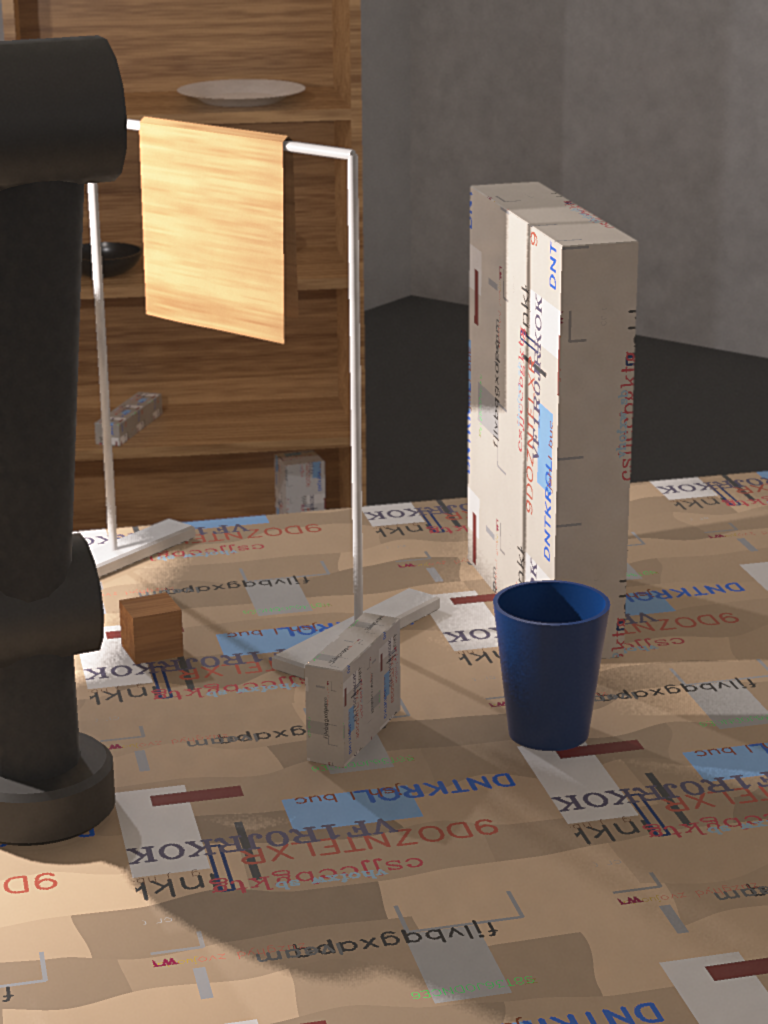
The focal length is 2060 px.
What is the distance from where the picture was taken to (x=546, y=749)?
1.347m

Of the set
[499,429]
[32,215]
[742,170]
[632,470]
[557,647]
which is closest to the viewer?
[32,215]

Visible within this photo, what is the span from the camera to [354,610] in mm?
1509

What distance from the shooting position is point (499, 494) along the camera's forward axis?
61.50 inches

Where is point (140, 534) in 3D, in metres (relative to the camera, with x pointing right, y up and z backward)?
(-0.200, -0.018, -1.693)

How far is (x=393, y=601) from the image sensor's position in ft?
5.103

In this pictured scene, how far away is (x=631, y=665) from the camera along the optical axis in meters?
1.472

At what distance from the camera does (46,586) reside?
1.192 m

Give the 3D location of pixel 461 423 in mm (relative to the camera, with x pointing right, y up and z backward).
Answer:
(168, 192, -4472)

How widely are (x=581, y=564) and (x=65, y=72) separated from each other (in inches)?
23.12

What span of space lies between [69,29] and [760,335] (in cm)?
212.4

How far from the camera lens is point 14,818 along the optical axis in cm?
122.5

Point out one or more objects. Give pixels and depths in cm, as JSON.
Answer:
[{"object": "box", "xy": [352, 689], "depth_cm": 132.1}]

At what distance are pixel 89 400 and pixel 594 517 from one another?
2.281 meters

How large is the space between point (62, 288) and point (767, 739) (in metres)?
0.573

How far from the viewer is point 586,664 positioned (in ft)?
4.348

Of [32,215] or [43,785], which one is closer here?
[32,215]

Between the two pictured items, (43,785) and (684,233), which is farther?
(684,233)
